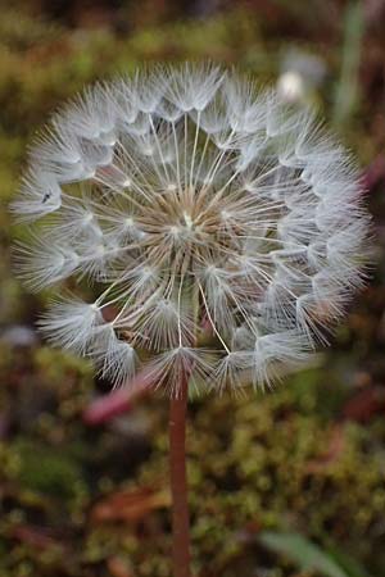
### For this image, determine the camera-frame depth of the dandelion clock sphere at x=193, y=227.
8.4 inches

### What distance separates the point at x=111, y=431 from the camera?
10.7 inches

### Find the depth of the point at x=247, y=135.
9.0 inches

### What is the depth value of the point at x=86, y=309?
8.4 inches

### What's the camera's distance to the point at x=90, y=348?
8.2 inches

